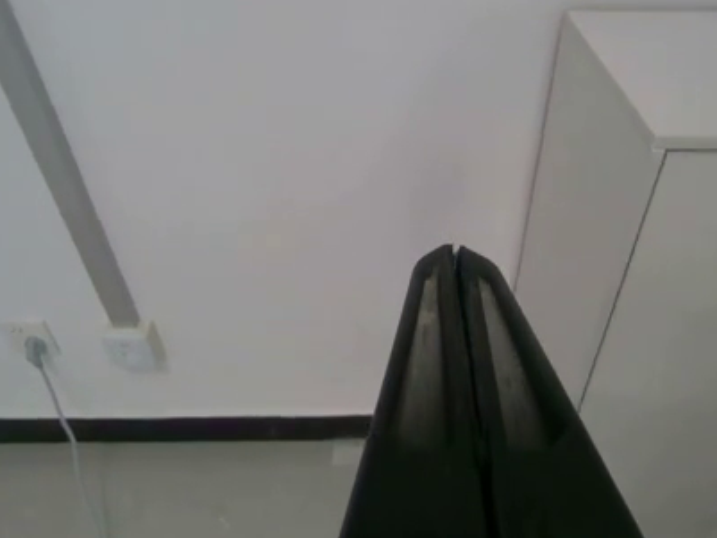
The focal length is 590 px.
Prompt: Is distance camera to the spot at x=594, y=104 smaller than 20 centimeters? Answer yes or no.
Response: no

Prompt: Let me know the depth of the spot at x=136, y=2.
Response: 56.0 centimeters

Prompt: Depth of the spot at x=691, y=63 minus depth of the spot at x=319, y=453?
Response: -58.5 centimeters

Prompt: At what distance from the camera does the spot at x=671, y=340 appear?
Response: 45.0 centimeters

